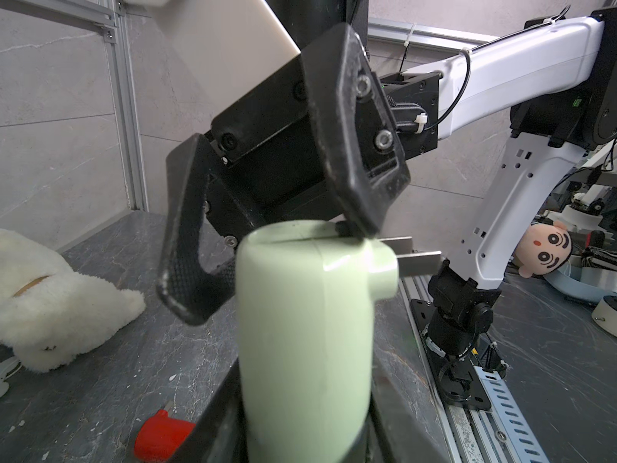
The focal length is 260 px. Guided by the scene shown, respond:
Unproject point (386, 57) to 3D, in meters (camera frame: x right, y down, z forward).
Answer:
(0.176, -0.369, 0.573)

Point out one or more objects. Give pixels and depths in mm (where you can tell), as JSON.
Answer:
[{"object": "plug", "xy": [381, 265], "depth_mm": 67}, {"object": "pale green flashlight", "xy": [302, 340]}]

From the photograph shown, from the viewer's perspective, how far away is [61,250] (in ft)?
1.80

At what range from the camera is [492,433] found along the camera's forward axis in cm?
36.6

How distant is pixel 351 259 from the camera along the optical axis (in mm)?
64

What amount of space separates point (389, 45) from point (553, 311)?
2.259 ft

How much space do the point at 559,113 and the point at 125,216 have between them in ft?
2.83

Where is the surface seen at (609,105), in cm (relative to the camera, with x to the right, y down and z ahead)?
(30.0, -11.7, 25.4)

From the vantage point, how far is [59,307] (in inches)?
12.23

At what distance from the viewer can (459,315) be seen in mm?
393

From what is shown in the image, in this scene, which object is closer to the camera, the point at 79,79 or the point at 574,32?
the point at 574,32

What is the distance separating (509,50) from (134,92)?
2.583ft

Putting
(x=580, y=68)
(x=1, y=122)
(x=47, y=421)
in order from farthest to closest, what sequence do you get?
(x=1, y=122)
(x=47, y=421)
(x=580, y=68)

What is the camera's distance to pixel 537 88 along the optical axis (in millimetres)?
252

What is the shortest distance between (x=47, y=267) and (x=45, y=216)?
230 millimetres

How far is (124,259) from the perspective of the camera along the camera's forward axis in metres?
0.55

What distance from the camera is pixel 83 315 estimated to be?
325 mm

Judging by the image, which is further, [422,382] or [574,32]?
[422,382]
